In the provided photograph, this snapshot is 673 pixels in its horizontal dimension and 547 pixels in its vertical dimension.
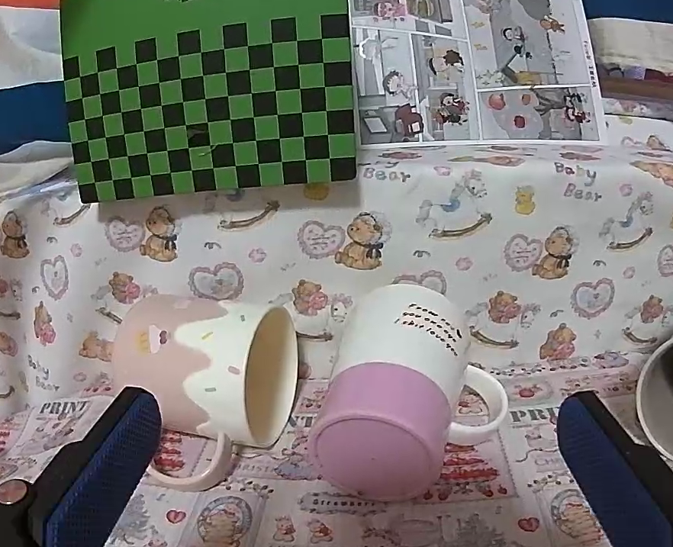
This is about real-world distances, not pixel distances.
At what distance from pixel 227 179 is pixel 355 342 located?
114 millimetres

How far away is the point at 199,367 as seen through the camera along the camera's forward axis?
22.8 centimetres

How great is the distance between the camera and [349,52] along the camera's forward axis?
0.744 feet

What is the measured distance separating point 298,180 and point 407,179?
0.066 m

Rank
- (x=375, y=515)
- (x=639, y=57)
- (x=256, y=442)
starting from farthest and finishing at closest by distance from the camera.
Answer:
(x=639, y=57) > (x=256, y=442) > (x=375, y=515)

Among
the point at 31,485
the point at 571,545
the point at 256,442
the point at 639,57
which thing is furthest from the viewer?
the point at 639,57

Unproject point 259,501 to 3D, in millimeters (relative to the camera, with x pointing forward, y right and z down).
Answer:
(220, -40, 117)

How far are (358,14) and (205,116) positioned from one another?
189 mm

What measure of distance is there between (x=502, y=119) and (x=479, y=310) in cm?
16.1

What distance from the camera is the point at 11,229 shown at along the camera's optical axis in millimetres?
291

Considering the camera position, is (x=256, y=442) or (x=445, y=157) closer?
(x=256, y=442)

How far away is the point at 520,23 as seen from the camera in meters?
0.347

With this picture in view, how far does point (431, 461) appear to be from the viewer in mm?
196

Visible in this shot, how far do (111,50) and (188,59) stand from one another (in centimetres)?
4.8

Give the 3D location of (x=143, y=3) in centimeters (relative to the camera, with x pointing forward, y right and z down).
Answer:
(21.2, -10.8, -14.7)

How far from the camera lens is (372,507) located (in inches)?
8.37

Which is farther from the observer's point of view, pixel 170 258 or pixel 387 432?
pixel 170 258

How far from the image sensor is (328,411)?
0.671 ft

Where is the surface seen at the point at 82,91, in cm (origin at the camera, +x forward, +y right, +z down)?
(23.1, -15.0, -10.5)

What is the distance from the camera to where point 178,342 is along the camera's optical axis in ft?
0.770

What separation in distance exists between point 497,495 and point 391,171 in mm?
193

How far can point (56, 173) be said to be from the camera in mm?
318
